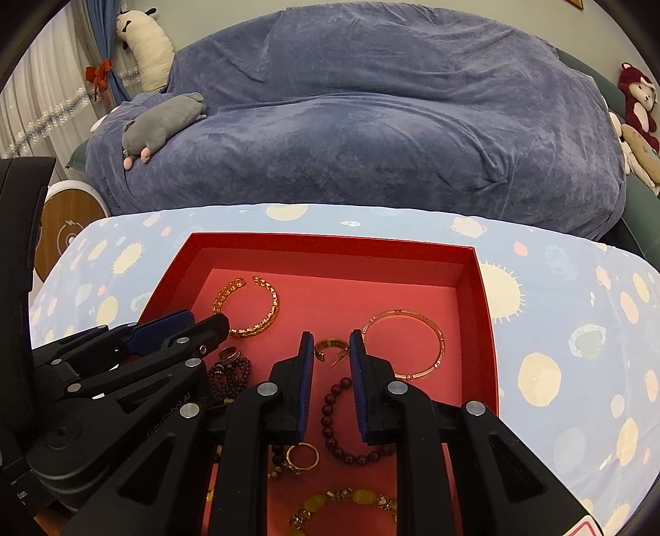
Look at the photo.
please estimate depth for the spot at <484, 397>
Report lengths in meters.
0.11 m
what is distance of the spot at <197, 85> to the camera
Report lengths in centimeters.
93 cm
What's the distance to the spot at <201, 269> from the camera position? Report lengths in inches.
9 in
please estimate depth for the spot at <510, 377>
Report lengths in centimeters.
15 cm
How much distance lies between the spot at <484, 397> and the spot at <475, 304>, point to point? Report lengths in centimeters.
6 cm
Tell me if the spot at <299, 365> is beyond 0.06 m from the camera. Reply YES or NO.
YES
